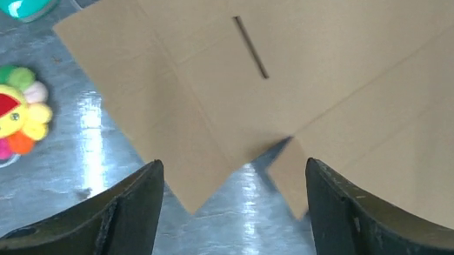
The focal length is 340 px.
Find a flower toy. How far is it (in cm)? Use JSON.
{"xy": [2, 110], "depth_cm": 24.8}
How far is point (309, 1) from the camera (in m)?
0.31
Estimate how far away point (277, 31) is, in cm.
30.6
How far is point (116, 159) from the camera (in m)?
0.29
